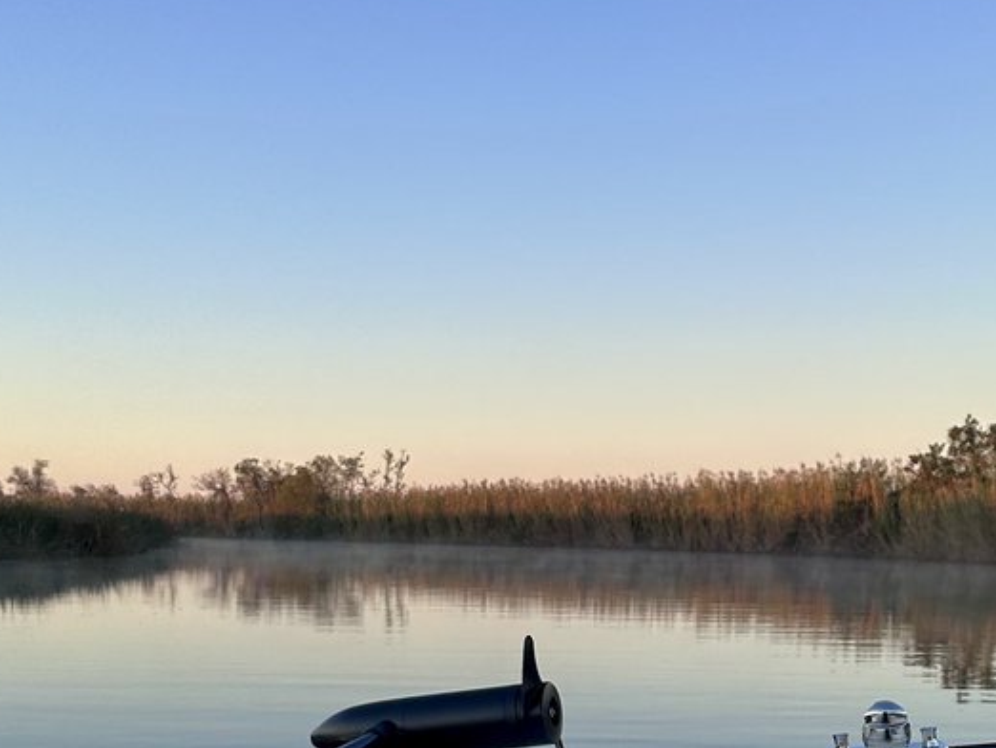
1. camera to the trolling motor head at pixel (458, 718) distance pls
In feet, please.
5.8 ft
